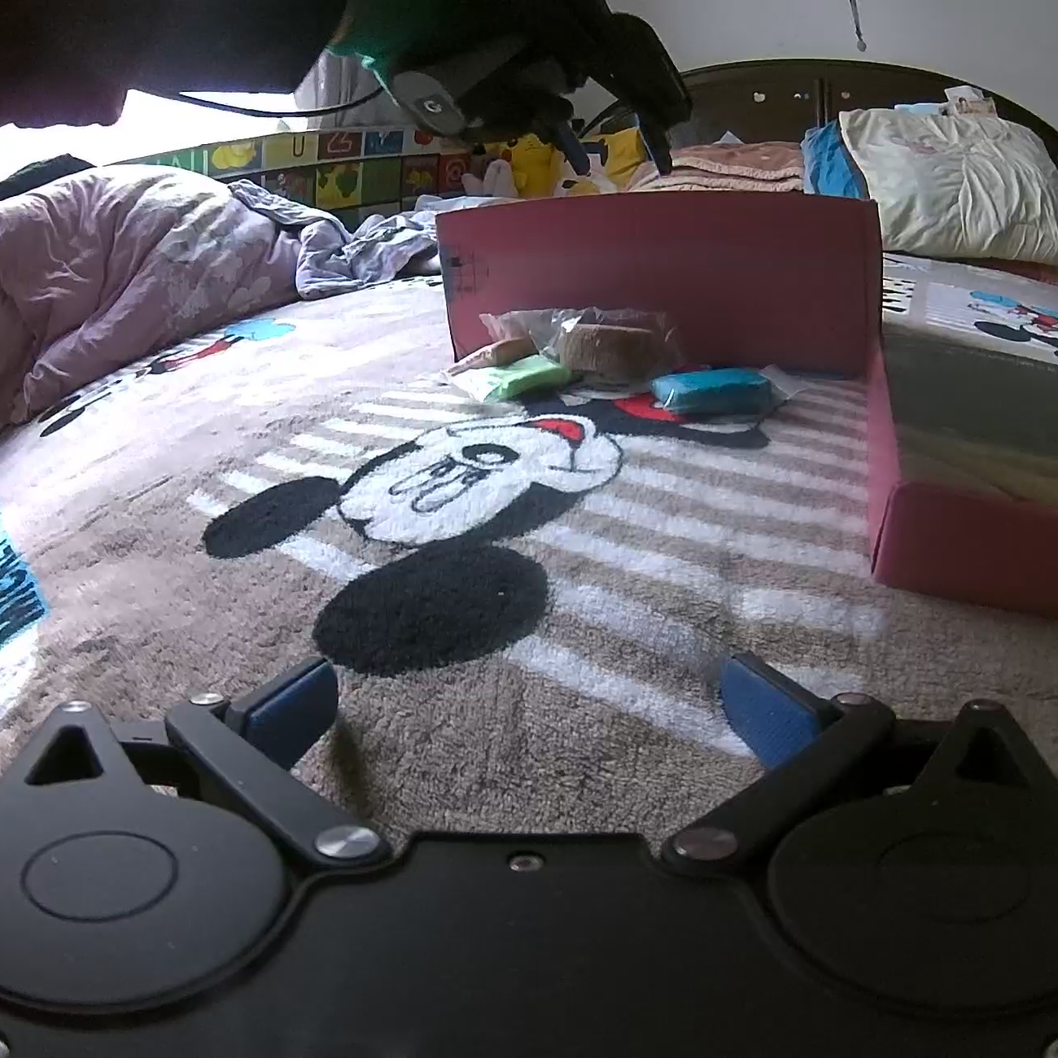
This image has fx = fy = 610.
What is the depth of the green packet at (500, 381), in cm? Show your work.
Real span ≈ 5.3 cm
Edges: (463, 390), (561, 367)
Span in pixels = √((561 - 463)² + (390 - 367)²) = 101 px
Distance from the camera = focal length × real span / span in pixels = 610 × 5.3 / 101 = 32.0 cm
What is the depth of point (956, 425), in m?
0.163
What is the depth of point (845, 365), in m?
0.309
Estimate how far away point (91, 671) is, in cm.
16.2
